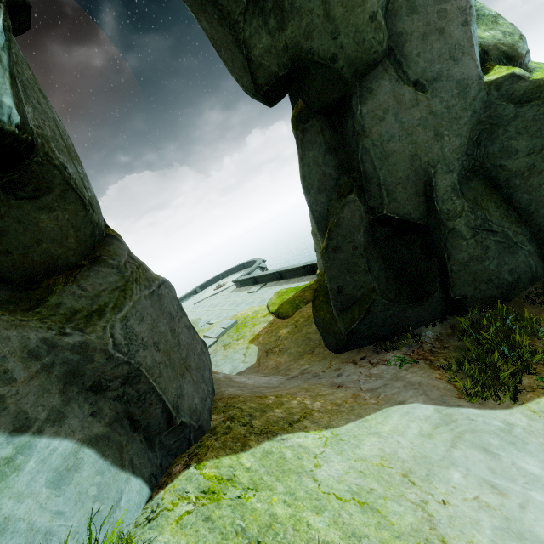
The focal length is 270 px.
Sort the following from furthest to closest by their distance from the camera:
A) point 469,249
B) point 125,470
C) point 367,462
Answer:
point 469,249 → point 367,462 → point 125,470

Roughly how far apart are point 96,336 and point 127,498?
60.3 inches

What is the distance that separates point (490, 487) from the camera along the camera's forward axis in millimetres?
3041

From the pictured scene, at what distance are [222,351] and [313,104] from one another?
10.5 m

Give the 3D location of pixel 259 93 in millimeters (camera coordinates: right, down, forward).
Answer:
(-273, -3946, 6027)

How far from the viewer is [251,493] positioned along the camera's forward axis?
2.76 m

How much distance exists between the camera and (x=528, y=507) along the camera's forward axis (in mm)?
2842

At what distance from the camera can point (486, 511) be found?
2789 mm

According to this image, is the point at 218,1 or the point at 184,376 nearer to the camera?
the point at 184,376

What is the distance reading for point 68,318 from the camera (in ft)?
8.53

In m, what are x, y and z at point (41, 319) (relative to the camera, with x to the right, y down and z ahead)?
(-2.06, 0.42, 2.42)

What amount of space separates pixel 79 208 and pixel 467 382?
642 cm

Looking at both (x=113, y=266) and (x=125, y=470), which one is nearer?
(x=125, y=470)

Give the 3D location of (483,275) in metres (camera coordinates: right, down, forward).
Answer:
(4.90, 0.09, 6.31)

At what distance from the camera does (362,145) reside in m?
5.95

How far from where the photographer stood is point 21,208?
2592mm

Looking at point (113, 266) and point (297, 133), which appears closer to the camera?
point (113, 266)

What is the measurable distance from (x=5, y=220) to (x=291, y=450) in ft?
13.0

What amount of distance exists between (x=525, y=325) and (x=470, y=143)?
162 inches

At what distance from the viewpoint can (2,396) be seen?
6.65ft

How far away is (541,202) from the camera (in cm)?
596

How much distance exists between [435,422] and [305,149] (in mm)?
6327

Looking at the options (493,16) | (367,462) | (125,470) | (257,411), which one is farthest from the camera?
(493,16)
